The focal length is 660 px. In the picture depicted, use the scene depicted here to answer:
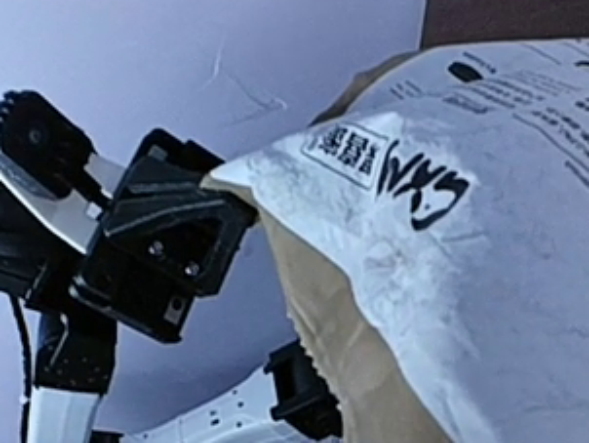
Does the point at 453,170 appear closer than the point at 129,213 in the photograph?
Yes

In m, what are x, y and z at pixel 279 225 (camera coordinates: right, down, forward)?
(-0.004, 0.001, 0.199)

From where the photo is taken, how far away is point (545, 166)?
13.4 centimetres

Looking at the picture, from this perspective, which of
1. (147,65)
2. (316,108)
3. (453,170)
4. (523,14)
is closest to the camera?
(453,170)

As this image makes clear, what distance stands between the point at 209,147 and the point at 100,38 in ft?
0.57

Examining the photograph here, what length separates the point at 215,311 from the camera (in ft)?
2.40

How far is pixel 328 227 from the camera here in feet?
0.58

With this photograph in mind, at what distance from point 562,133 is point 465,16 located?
0.53 meters

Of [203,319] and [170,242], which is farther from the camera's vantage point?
[203,319]

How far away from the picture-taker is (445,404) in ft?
0.29

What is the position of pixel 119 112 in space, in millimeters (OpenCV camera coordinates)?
(-189, -120, 699)

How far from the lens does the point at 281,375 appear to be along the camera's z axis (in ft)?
1.79

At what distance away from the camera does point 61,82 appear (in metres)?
0.68

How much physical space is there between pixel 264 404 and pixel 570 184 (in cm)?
45.2

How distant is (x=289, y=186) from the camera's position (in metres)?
0.20

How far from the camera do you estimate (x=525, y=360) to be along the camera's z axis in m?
0.09

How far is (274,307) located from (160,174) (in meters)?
0.46

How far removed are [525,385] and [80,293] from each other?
26.8 centimetres

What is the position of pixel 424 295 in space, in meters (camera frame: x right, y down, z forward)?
(0.022, 0.013, 0.111)

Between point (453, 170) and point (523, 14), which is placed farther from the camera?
point (523, 14)

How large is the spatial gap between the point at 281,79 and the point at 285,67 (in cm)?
1.4

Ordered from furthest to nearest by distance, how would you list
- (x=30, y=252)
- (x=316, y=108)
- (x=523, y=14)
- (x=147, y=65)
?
(x=316, y=108) > (x=147, y=65) > (x=523, y=14) > (x=30, y=252)

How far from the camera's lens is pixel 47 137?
0.31 metres
